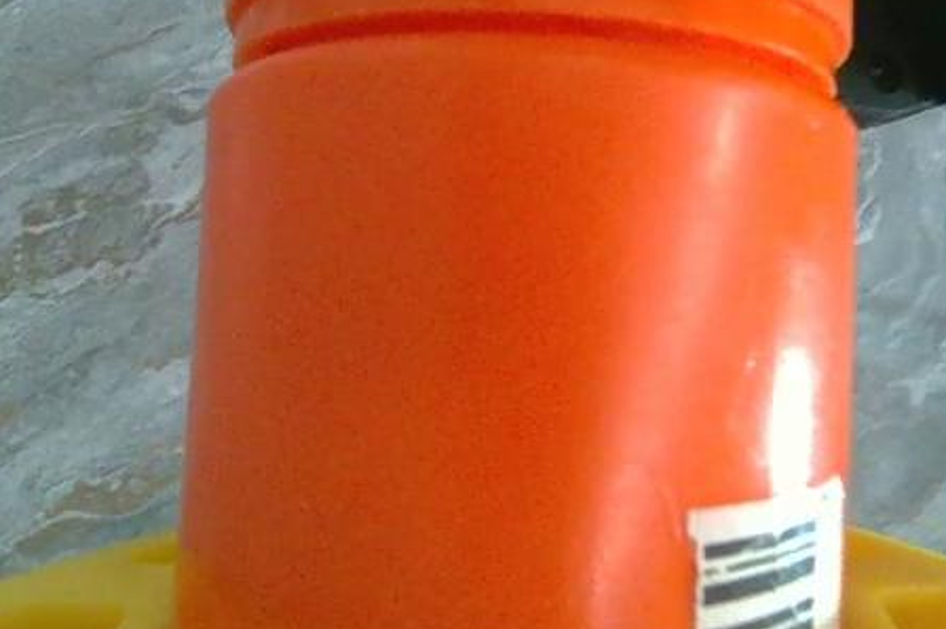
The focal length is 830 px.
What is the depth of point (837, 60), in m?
0.063
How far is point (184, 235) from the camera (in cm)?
32.5
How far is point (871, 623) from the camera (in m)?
0.062
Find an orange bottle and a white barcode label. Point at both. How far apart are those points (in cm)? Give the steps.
Orange bottle: at (518, 435), depth ≈ 5.0 cm
White barcode label: at (767, 556), depth ≈ 5.4 cm
Gap across the image ≈ 1.9 cm
Depth gap = 5.4 - 5.0 = 0.4 cm
Distance = sqrt(gap across the image^2 + depth gap^2) = sqrt(1.9^2 + 0.4^2) = 1.9 cm
